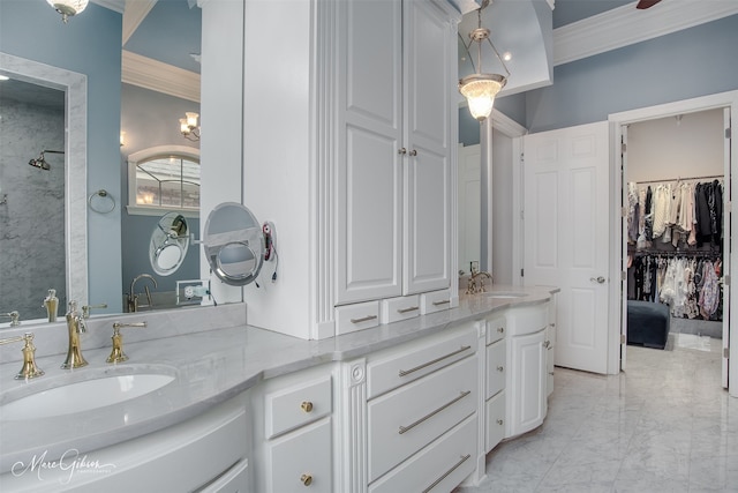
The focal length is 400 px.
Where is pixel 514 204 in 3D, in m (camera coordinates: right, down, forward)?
(1.51, -0.43, 4.13)

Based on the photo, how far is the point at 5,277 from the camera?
1223mm

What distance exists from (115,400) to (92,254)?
557mm

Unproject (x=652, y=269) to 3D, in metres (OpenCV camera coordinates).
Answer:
(3.92, 0.32, 5.52)

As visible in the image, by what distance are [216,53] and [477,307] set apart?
177 cm

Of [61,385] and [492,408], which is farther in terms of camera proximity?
[492,408]

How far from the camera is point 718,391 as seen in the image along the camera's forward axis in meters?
3.28

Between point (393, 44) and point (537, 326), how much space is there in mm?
1794

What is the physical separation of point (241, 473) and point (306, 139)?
1087mm

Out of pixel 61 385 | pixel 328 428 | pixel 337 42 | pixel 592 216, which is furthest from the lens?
pixel 592 216

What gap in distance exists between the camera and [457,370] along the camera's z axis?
72.7 inches

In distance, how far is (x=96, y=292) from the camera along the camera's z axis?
1.40 meters

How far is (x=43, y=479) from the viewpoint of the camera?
0.72 meters

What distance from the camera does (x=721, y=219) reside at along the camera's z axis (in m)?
5.03

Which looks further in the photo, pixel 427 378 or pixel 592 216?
pixel 592 216

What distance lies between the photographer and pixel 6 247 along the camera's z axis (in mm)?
1224

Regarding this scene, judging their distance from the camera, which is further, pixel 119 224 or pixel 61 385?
pixel 119 224

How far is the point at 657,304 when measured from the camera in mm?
4836

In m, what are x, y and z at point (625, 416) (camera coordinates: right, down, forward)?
(1.84, 1.21, 2.85)

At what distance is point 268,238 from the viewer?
162 centimetres

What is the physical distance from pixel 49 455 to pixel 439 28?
227 cm

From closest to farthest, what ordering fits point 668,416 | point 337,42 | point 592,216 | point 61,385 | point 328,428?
point 61,385 < point 328,428 < point 337,42 < point 668,416 < point 592,216

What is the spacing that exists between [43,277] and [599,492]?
2562 mm
